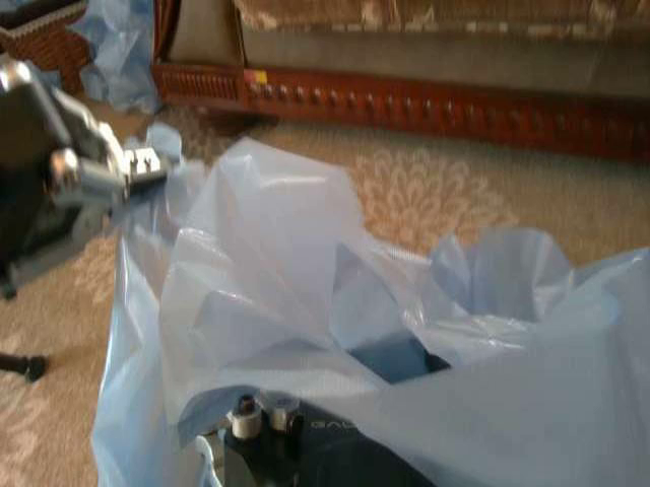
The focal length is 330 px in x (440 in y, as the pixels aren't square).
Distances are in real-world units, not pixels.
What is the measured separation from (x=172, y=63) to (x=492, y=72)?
70.9cm

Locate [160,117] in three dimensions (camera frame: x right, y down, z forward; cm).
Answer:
(-50.9, -30.2, 100.2)

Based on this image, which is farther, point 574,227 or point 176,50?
point 176,50

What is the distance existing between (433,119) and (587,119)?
26.5 centimetres

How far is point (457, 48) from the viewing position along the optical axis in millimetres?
595

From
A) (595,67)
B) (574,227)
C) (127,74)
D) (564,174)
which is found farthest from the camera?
(127,74)

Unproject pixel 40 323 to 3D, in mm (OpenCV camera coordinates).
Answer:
(-536, 103, 610)

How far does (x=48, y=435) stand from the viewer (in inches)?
19.49

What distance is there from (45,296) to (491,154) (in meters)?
0.97

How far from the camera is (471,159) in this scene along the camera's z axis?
2.487ft

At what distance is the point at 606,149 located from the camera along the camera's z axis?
0.59 meters

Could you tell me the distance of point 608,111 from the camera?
570mm

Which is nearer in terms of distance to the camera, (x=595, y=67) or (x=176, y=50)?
(x=595, y=67)

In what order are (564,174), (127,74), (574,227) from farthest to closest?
(127,74) > (564,174) > (574,227)

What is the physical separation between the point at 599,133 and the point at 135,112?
3.813ft

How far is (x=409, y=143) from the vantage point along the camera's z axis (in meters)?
0.81

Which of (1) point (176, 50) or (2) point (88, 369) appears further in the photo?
(1) point (176, 50)

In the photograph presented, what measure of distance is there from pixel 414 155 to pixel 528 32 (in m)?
0.32

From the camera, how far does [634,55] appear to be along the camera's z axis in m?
0.53

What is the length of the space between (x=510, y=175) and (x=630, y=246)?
0.746 ft

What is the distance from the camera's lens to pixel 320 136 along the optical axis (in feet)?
2.82

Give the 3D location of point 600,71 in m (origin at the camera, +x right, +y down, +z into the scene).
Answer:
(0.458, -0.224, 0.550)

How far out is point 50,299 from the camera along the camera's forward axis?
639 millimetres
